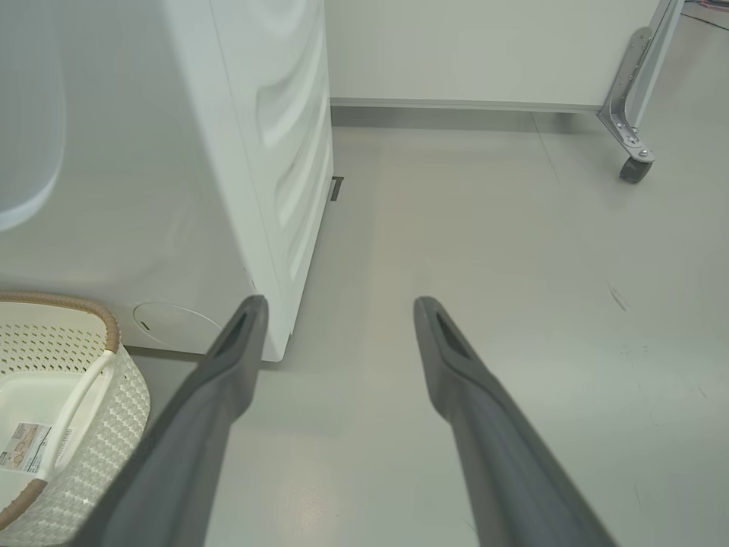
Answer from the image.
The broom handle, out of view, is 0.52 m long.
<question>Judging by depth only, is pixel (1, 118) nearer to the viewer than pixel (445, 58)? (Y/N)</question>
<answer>Y</answer>
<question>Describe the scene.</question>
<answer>A gripper's two grey fingers reach over a smooth, pale grey floor. A large white appliance stands on the left with a woven-look basket in front of it. At the back is a white panel with a metal foot on a dark wheel.</answer>
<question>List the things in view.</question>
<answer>A white appliance, a basket with a label inside, a white panel on a wheeled metal foot, and two gripper fingers.</answer>
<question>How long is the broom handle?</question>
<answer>0.52 m</answer>
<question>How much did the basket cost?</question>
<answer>The photo can't show what the basket cost.</answer>
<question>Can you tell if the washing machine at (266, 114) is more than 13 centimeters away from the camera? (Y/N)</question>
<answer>Y</answer>
